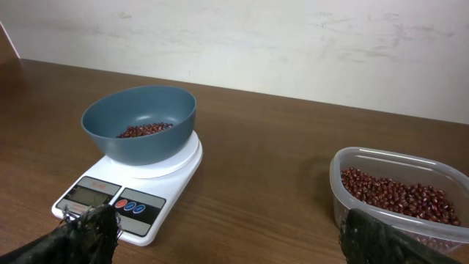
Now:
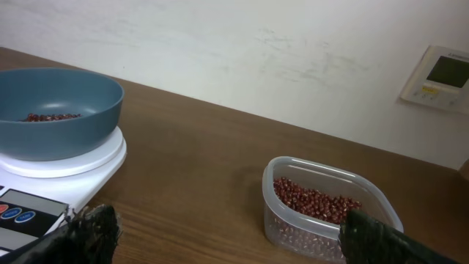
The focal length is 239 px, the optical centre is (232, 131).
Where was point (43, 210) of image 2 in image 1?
[150, 203]
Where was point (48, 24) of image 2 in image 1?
[127, 45]
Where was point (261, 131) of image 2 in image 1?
[326, 119]
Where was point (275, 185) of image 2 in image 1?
[343, 175]
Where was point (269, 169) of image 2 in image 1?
[335, 161]
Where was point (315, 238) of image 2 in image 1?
hidden
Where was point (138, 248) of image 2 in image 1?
[222, 234]
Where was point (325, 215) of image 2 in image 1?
[400, 205]
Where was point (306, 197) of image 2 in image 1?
[378, 187]
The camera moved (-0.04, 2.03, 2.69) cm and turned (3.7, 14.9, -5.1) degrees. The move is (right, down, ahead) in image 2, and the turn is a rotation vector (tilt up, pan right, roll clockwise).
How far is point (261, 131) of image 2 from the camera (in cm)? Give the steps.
Same point in image 1: (326, 119)
Lens distortion: small
Corrected for the turn = (326, 119) rotated by (-3.7, -14.9, 5.1) degrees = (260, 140)
Shift in y = 140 - 131 = 9 px, too small to triangulate
Estimated depth ~ 55.8 cm
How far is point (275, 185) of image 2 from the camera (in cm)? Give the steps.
Same point in image 1: (343, 175)
Lens distortion: small
Corrected for the turn = (343, 175) rotated by (-3.7, -14.9, 5.1) degrees = (271, 194)
Shift in y = 194 - 185 = 9 px, too small to triangulate
Estimated depth ~ 32.2 cm
